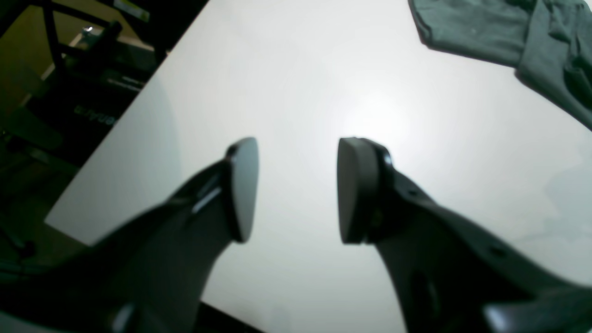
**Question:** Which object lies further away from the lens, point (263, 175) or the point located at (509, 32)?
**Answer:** The point located at (509, 32).

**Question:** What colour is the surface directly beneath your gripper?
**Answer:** White

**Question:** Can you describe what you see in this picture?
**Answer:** My two dark gripper fingers are over a mostly empty white tabletop, with a grey-green cloth at the top right and a black framed object beyond the table's left edge.

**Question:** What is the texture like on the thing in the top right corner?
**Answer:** It looks soft and creased, with visible folds.

